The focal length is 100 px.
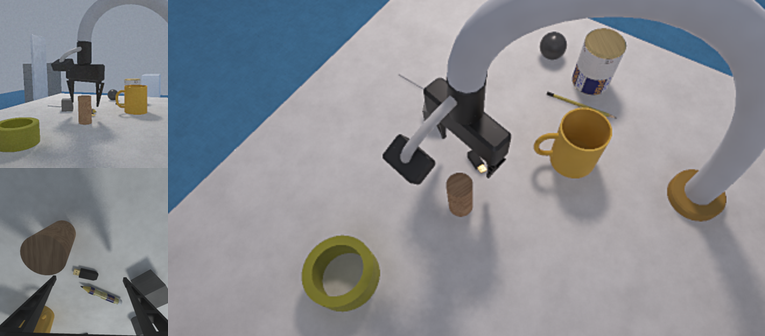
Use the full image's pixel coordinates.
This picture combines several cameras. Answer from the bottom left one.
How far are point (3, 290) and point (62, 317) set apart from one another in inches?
5.91

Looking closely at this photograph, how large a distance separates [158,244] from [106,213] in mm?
111

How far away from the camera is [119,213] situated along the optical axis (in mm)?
157

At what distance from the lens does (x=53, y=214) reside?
6.36 inches

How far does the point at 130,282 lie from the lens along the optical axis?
141 mm

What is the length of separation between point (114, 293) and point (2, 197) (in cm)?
26.3

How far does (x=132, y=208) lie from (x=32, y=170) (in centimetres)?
14.9

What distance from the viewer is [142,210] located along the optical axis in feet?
0.506

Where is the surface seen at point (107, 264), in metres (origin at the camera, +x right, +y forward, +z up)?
(0.046, 0.197, -0.025)

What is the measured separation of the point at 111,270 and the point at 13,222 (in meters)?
0.188

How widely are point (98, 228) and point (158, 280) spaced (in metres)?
0.137

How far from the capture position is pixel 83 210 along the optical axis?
158mm

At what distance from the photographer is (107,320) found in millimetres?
268

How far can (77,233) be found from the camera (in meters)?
0.173

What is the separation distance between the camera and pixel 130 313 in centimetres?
25.5

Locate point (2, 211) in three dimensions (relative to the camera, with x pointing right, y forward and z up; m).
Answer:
(-0.122, 0.163, 0.061)

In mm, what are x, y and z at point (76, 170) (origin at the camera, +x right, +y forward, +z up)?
(-10, 137, 108)

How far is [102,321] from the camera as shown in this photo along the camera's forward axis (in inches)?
10.65
